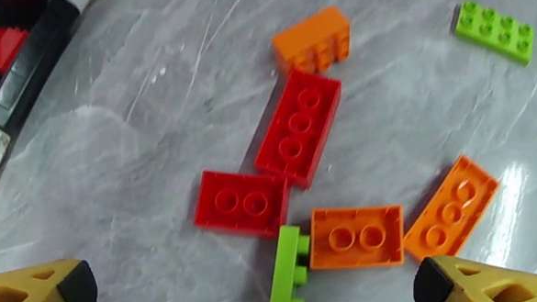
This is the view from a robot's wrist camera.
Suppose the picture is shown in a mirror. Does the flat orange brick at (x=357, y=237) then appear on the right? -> no
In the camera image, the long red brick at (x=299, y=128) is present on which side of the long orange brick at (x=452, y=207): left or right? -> left
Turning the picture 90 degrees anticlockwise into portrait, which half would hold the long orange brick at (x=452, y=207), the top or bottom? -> top
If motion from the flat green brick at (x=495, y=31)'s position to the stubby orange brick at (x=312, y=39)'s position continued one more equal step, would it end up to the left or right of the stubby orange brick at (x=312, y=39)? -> left
